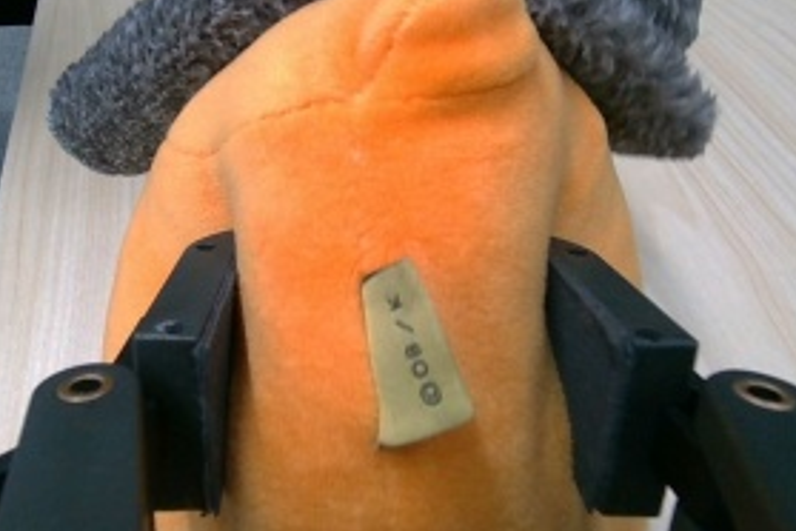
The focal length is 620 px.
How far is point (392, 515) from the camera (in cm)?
7.5
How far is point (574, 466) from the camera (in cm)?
8.0
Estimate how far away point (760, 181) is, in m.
0.237
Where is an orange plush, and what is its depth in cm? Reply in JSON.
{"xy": [392, 141], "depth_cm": 8.2}
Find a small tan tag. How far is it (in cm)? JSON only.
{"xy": [420, 386], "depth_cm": 7.6}
